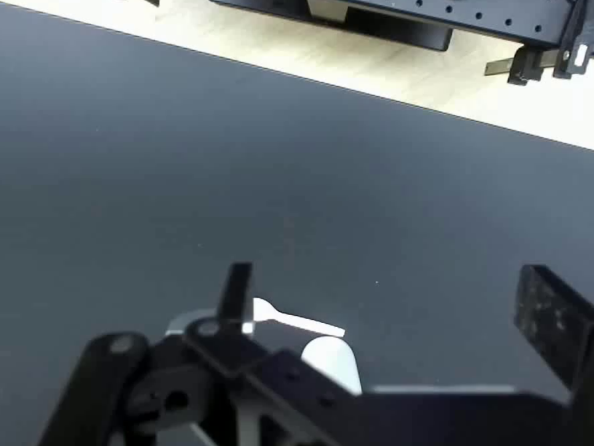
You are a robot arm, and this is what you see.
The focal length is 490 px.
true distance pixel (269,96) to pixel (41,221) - 33 cm.
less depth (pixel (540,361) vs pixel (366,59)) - Pixel (540,361).
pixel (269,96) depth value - 56 cm.
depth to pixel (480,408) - 9 cm.
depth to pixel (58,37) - 56 cm.
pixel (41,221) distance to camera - 63 cm.
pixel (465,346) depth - 62 cm.
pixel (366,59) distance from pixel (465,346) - 85 cm.
